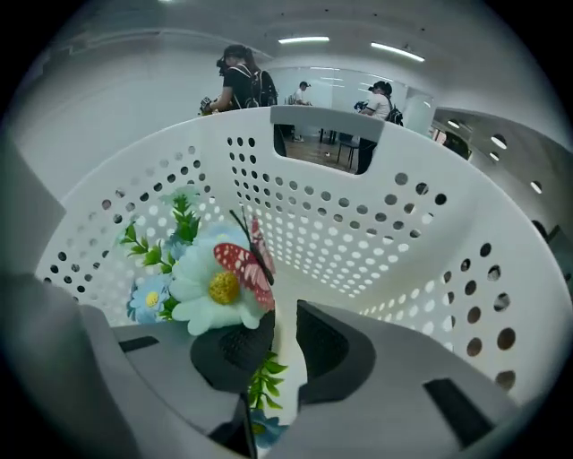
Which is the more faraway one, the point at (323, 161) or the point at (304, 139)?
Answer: The point at (304, 139).
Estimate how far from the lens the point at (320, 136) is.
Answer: 382 centimetres.
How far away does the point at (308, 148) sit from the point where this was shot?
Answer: 315 centimetres.
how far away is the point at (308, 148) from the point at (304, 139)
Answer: 99 centimetres.
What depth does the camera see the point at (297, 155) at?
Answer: 274 centimetres.
